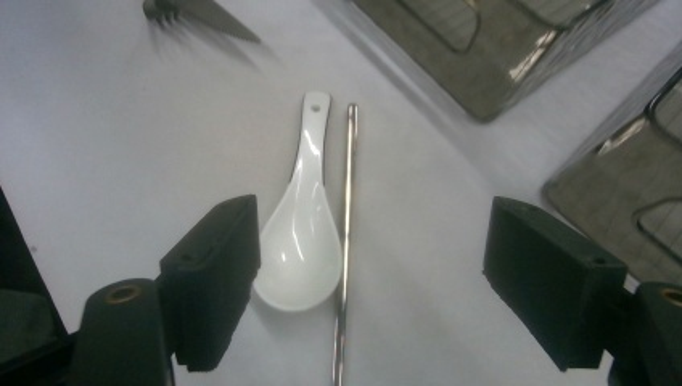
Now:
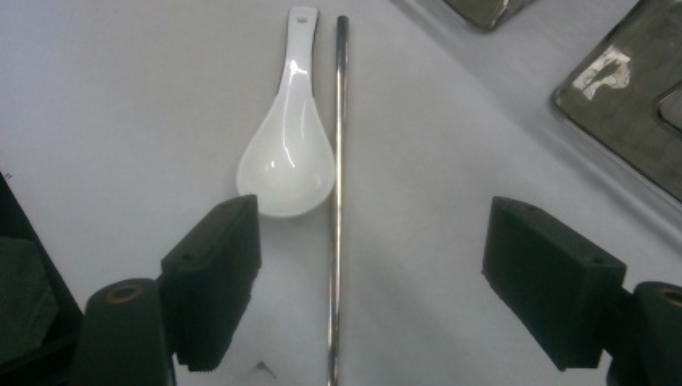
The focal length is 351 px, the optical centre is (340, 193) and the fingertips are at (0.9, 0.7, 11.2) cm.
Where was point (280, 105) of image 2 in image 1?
[293, 194]
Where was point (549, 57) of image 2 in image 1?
[541, 148]
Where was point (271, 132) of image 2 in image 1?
[283, 220]
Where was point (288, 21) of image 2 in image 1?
[303, 107]
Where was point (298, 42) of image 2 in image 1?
[311, 131]
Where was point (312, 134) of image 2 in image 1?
[322, 226]
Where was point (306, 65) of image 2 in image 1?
[318, 154]
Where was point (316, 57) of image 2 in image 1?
[327, 145]
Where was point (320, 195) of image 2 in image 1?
[328, 288]
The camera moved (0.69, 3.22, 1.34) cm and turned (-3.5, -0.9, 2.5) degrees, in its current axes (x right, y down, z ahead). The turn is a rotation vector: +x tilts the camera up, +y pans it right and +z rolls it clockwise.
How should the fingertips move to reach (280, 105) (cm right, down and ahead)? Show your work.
In image 1: (293, 194)
Lens distortion: small
Without the rotation = (293, 194) rotated by (3.5, 0.9, -2.5) degrees = (298, 174)
Disparity in y = 174 - 105 = 69 px
Pixels from centre = 174 - 193 = -19 px
Depth = (focal length · move down - pixels from centre · move ahead) / disparity = (351 · 3.22 - (-19) · 1.34) / 69 = (1130.22 - (-25.46)) / 69 = 1155.68 / 69 = 16.7 cm
Right of the camera = (x - centre x) · depth / focal length = (280 - 340) · 16.7 / 351 = -2.9 cm
Down from the camera = (y - centre y) · depth / focal length = (105 - 193) · 16.7 / 351 = -4.2 cm
Offset = (right, down, depth) - fingertips = (-2.9, -4.2, 16.7) - (0.9, 0.7, 11.2) = (-3.8, -4.9, 5.5) cm
Would the fingertips close on that exact spot? no
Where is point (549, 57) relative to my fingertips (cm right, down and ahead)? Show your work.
In image 1: (541, 148)
Lens distortion: small
Without the rotation = (541, 148) rotated by (3.5, 0.9, -2.5) degrees = (548, 116)
Disparity in y = 116 - 57 = 59 px
Pixels from centre = 116 - 193 = -77 px
Depth = (focal length · move down - pixels from centre · move ahead) / disparity = (351 · 3.22 - (-77) · 1.34) / 59 = (1130.22 - (-103.18)) / 59 = 1233.4 / 59 = 20.9 cm
Right of the camera ≈ 12.6 cm
Down from the camera ≈ -8.2 cm
Offset = (right, down, depth) - fingertips = (12.6, -8.2, 20.9) - (0.9, 0.7, 11.2) = (11.7, -8.9, 9.7) cm
Would the fingertips close on that exact spot? no
